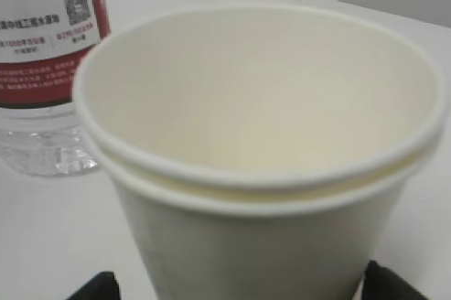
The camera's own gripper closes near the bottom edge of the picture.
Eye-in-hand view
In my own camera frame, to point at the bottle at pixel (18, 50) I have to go up.
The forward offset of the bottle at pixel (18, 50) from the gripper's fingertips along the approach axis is 2.7 inches.
